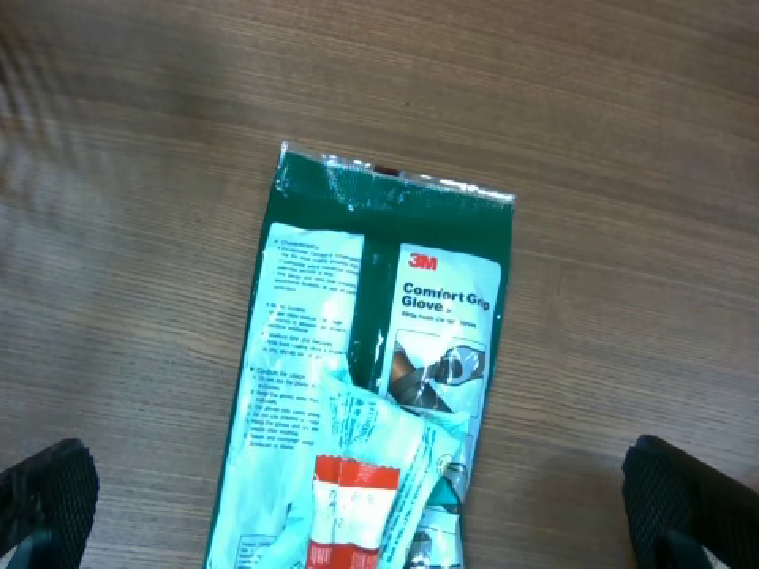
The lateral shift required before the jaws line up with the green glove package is 0.005m right.
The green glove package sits 0.267m from the camera.
